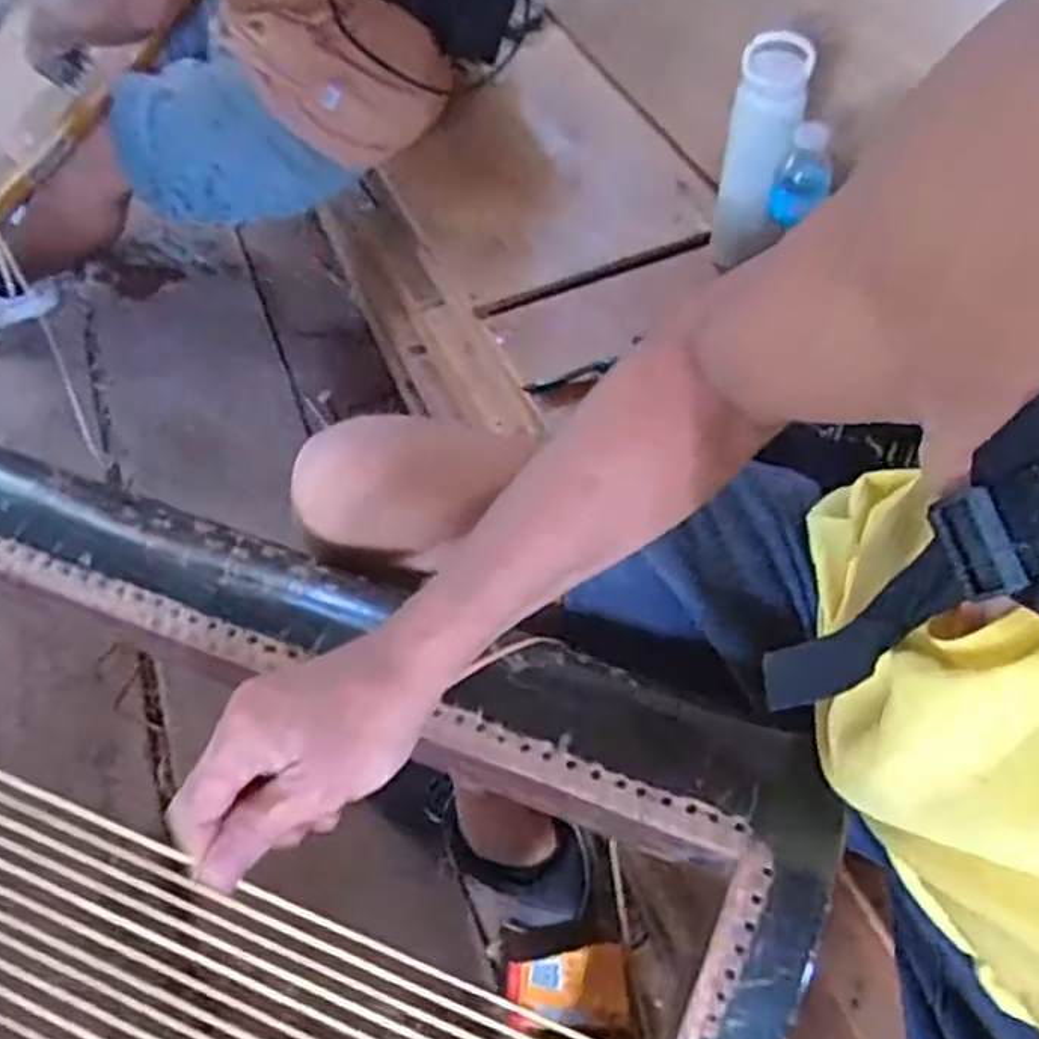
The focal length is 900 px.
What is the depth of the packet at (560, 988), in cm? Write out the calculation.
Edges: (504, 991), (628, 991)
Actual size ≈ 11.4 cm
Apparent size = 628 − 504 = 124 px
Depth = focal length × actual size / apparent size = 900 × 11.4 / 124 = 82.7 cm
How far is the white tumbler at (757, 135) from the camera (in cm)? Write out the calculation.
Edges: (784, 30), (736, 265)
Actual size ≈ 23.7 cm
Apparent size = √((784 − 736)² + (265 − 30)²) = 240 px
Depth = focal length × actual size / apparent size = 900 × 23.7 / 240 = 88.9 cm
